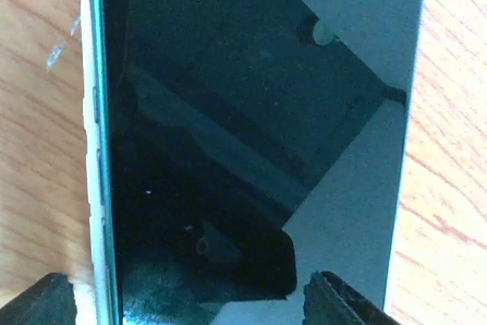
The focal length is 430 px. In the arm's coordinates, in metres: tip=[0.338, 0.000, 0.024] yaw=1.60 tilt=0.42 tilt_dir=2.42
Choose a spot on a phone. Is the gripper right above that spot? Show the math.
Phone: pixel (251, 38)
Spot straight below the gripper: (189, 299)
Error right in the picture ≈ 0.013 m
Error up in the picture ≈ 0.057 m
Picture right, in the arm's axes = (cos(yaw), sin(yaw)) = (cos(1.60), sin(1.60)) = (-0.029, 1.000)
Picture up, in the arm's axes = (-sin(yaw), cos(yaw)) = (-1.000, -0.029)
Move = error right × picture right + error up × picture up = 0.013 × (-0.029, 1.000) + 0.057 × (-1.000, -0.029) = (-0.057, 0.011) m
New position = tip + move = (0.338, 0.000) + (-0.057, 0.011) = (0.281, 0.011) m
Length of the move = √((-0.057)² + 0.011²) = 0.058 m
Lined up (within 0.02 m)? 0.058 ≥ 0.02, so no
